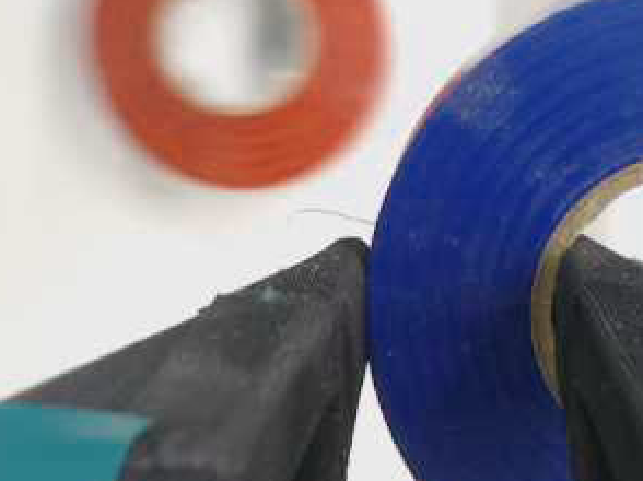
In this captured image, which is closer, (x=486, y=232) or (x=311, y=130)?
(x=486, y=232)

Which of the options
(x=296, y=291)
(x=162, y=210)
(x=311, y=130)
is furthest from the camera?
(x=162, y=210)

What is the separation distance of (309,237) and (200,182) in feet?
0.109

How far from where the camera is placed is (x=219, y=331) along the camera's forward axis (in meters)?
0.117

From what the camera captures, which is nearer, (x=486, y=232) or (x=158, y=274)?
(x=486, y=232)

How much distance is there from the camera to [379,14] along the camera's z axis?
33.4 centimetres

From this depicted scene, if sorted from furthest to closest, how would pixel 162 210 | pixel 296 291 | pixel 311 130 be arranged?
pixel 162 210 > pixel 311 130 > pixel 296 291

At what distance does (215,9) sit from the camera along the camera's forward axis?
356mm

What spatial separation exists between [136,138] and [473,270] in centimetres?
21.0

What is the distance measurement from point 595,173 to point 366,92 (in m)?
0.197

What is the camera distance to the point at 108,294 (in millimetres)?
365

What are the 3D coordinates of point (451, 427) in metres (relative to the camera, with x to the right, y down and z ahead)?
(0.014, 0.020, 0.148)

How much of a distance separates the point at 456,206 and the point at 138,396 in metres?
0.053

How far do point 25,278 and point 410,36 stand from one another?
117mm

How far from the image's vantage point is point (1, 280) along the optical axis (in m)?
0.368

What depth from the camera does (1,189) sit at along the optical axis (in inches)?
14.47

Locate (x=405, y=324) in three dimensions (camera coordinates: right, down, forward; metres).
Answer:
(0.009, 0.009, 0.146)

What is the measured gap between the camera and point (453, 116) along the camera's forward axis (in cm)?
14.0

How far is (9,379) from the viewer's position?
0.369m

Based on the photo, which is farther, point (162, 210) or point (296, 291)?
point (162, 210)

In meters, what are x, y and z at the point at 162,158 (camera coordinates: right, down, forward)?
(-0.038, -0.020, 0.342)

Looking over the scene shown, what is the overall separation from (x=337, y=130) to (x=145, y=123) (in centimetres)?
4.7

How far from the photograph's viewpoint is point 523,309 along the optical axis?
0.145 m
